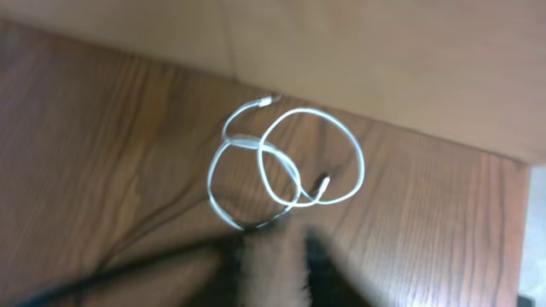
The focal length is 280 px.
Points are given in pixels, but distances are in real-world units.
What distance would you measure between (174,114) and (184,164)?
66 millimetres

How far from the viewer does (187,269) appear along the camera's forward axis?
31.5 cm

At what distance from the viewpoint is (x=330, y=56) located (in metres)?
0.258

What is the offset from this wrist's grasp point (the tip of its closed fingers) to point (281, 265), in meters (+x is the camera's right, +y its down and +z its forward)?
(0.012, 0.095, 0.220)

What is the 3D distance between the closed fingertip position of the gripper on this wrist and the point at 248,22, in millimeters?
212

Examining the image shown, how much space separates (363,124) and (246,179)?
0.524ft

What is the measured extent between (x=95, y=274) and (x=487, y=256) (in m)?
0.452

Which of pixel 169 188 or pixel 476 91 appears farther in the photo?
pixel 169 188

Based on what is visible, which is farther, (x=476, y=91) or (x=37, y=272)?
(x=37, y=272)

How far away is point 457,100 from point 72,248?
446 mm

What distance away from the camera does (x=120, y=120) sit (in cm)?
35.1

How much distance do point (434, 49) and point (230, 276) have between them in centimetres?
22.7

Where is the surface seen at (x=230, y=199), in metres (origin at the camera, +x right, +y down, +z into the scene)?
(-0.047, 0.056, 0.331)

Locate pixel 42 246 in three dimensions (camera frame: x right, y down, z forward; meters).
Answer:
(-0.267, 0.110, 0.321)

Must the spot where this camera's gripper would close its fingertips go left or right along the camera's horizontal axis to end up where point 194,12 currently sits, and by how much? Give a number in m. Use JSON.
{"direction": "left", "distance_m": 0.070}

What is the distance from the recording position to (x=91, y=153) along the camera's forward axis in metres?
0.343

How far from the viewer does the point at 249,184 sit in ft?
1.096

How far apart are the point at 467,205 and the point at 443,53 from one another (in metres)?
0.209

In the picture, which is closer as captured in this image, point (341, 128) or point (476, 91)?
point (476, 91)

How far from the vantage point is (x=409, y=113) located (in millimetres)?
313

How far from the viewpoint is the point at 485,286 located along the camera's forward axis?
310mm

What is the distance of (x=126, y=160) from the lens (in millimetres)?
341

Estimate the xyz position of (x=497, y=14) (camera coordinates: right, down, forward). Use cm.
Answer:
(13.8, -8.4, 16.7)

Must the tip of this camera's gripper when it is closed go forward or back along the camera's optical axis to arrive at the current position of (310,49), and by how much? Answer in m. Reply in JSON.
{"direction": "forward", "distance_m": 0.161}

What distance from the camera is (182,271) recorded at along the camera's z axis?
31.4cm
